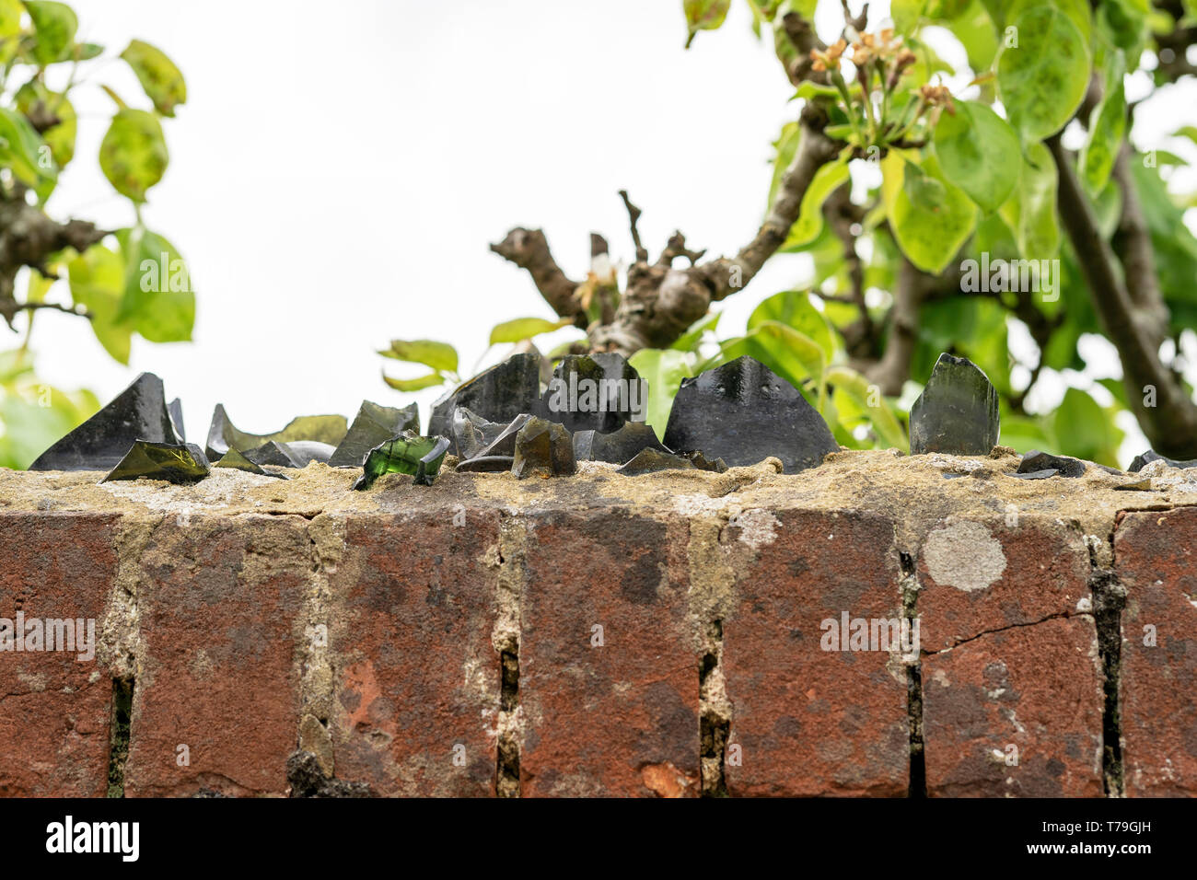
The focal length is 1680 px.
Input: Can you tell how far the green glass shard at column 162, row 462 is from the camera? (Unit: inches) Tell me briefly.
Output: I'd estimate 23.4in.
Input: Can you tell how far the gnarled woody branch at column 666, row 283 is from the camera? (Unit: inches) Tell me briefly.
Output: I'd estimate 33.3in.
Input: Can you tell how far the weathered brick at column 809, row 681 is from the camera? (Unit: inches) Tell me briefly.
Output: I'd estimate 21.3in.
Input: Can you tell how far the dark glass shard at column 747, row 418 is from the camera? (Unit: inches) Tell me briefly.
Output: I'd estimate 25.0in.
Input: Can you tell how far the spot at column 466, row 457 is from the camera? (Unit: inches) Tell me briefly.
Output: I'd estimate 23.6in.
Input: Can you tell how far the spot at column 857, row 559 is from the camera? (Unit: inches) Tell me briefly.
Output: I'd estimate 21.5in.
